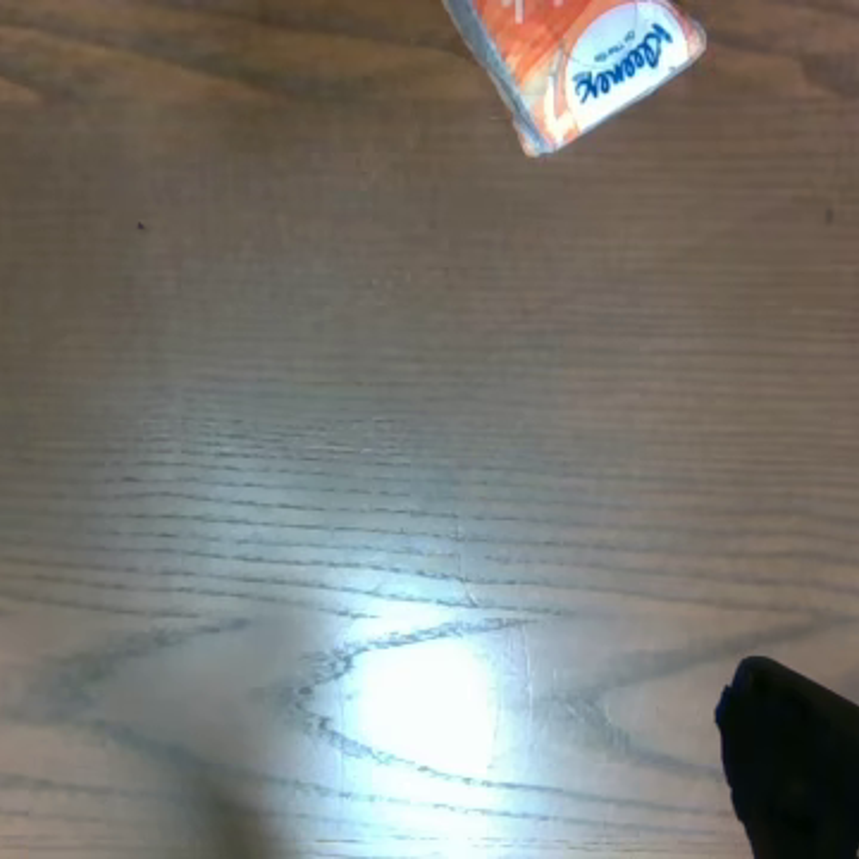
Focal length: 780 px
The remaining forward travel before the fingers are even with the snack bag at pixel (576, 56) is 0.16 m.
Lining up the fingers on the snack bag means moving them 0.06 m right and 0.07 m up.
